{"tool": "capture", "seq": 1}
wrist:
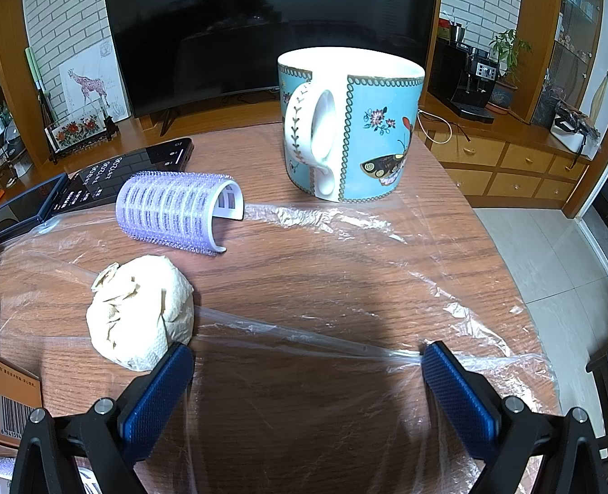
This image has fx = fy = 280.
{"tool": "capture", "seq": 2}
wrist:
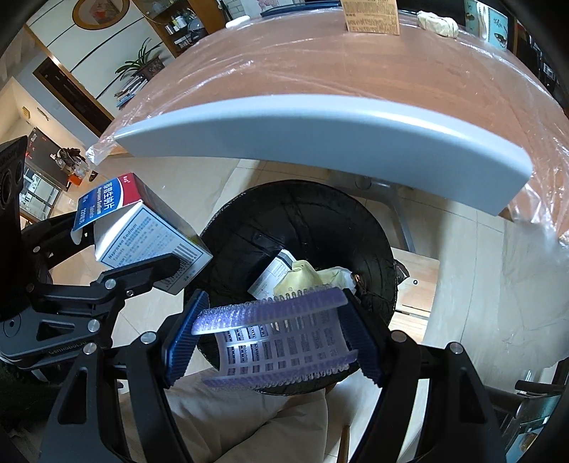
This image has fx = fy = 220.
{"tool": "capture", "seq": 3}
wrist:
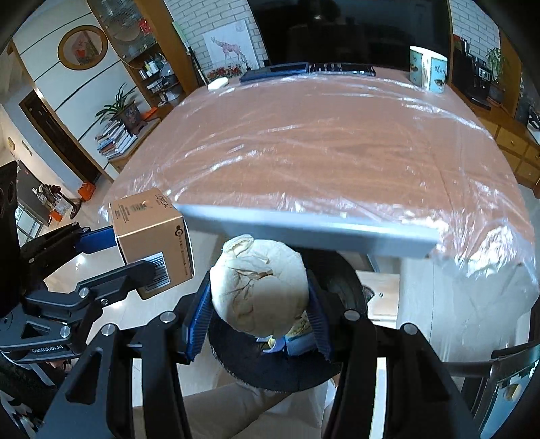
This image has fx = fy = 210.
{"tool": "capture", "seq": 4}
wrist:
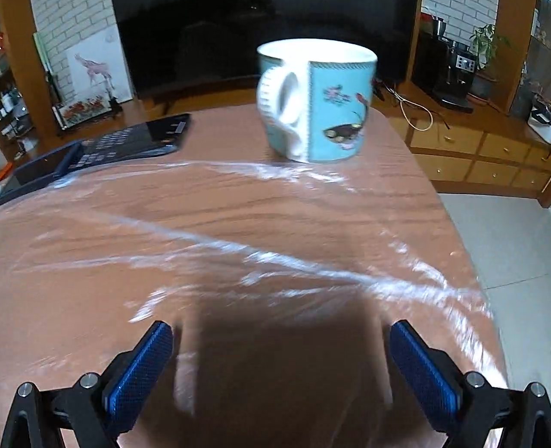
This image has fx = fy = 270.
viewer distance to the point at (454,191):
1.298 metres
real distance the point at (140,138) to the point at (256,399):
0.249 metres
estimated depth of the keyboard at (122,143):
0.235 metres
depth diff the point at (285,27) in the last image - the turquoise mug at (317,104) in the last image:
0.689 metres
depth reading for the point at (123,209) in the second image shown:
0.094 metres
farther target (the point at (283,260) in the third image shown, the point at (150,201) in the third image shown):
the point at (150,201) in the third image shown
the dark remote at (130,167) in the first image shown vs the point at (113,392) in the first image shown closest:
the point at (113,392) in the first image shown
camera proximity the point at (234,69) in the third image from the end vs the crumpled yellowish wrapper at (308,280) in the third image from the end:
the point at (234,69) in the third image from the end
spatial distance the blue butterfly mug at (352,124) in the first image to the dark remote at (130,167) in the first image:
0.186 metres
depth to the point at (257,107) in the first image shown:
1.020 metres
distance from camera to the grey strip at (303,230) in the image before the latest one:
0.165 metres
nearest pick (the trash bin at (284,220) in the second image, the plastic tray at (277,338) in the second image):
the plastic tray
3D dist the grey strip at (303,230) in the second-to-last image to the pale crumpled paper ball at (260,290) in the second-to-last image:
0.081 metres
